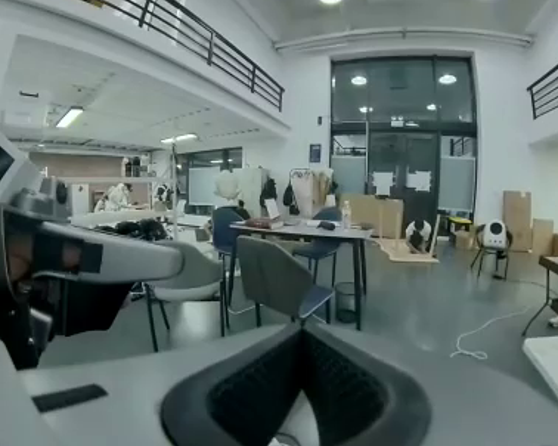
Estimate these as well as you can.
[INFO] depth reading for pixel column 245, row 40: 12.8 ft
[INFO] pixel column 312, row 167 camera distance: 17.5 ft
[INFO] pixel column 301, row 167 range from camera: 17.8 ft
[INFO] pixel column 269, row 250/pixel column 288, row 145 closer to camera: pixel column 269, row 250
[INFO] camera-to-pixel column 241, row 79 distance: 12.9 ft
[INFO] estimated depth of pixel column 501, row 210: 11.4 ft
